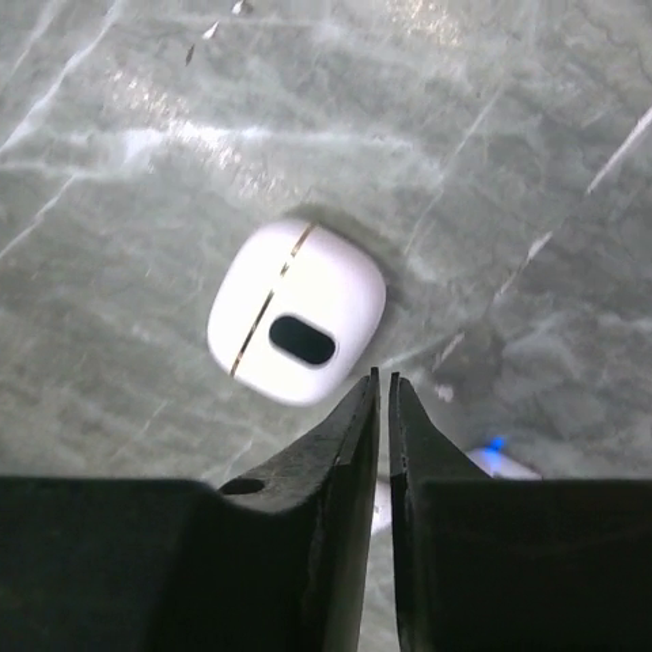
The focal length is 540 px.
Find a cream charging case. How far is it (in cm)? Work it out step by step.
Location: (300, 299)
Edge pixels: (254, 387), (337, 235)
Span in pixels = √((337 - 254)² + (387 - 235)²) = 173 px
Real span ≈ 5.1 cm
Distance from the camera = focal length × real span / span in pixels = 540 × 5.1 / 173 = 15.9 cm
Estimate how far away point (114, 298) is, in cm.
17.8
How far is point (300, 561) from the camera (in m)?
0.065
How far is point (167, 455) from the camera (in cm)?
20.0
